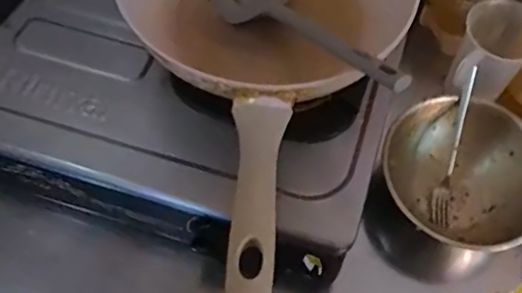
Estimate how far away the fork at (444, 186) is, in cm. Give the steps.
Endpoints: (471, 67), (442, 228)
Real span ≈ 20.3 cm
Span in pixels = √((471 − 442)² + (228 − 67)²) = 164 px
Focal length ≈ 540 px
Depth = focal length × real span / span in pixels = 540 × 20.3 / 164 = 66.8 cm
